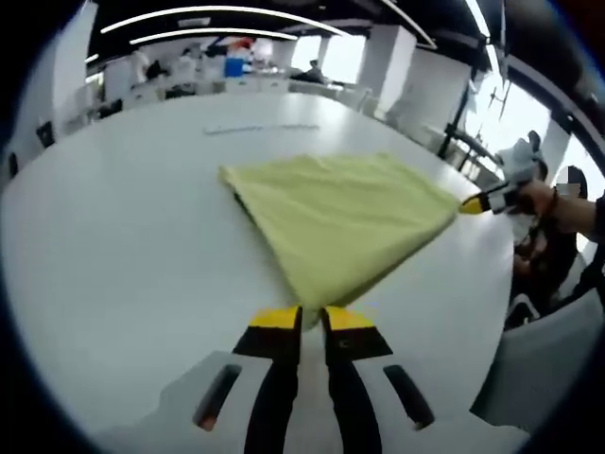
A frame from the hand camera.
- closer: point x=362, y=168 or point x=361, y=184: Point x=361, y=184
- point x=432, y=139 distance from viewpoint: 1728 mm
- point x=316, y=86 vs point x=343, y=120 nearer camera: Point x=343, y=120
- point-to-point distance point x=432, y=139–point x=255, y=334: 2316 mm
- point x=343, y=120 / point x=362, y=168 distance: 393 mm
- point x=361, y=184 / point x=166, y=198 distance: 255 mm
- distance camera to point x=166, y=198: 187 mm
